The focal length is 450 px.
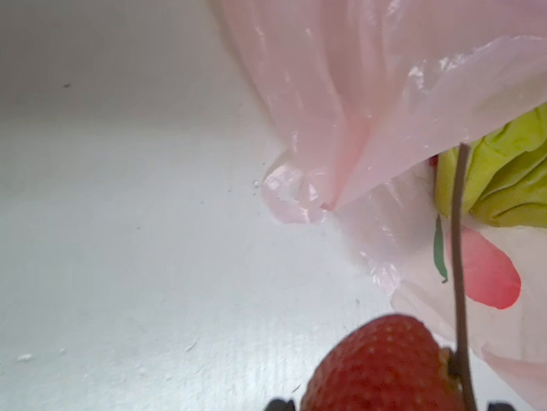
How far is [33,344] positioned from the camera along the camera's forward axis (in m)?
0.19

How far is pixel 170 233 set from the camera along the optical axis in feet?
0.65

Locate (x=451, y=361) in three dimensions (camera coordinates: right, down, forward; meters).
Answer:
(0.036, 0.030, 0.088)

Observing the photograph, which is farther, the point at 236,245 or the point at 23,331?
the point at 236,245

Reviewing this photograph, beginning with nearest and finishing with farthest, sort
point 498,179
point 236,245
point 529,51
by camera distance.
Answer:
point 529,51
point 236,245
point 498,179

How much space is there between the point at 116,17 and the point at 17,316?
103mm

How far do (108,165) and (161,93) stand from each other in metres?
0.03

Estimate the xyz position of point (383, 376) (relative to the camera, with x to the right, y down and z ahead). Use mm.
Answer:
(21, 30, 84)

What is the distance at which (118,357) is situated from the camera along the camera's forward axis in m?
0.20

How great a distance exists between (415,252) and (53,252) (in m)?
0.17

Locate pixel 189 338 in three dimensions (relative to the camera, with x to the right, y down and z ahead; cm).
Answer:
(-3.1, 5.1, 20.7)

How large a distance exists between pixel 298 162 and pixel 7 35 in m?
0.11

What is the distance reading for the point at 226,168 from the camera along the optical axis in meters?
0.20

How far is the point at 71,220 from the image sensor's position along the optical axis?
186mm

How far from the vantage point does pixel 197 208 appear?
20.2 centimetres

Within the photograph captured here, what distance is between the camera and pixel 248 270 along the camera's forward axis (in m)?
0.21

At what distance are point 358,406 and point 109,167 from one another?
0.14 metres

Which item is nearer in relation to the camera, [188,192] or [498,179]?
[188,192]

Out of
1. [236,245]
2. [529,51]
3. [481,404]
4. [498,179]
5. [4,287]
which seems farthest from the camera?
[481,404]

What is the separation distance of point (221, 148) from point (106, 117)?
1.68 inches

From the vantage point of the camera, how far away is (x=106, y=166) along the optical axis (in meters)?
0.19

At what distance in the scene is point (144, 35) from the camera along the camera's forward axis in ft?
0.61

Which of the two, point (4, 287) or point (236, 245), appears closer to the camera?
point (4, 287)
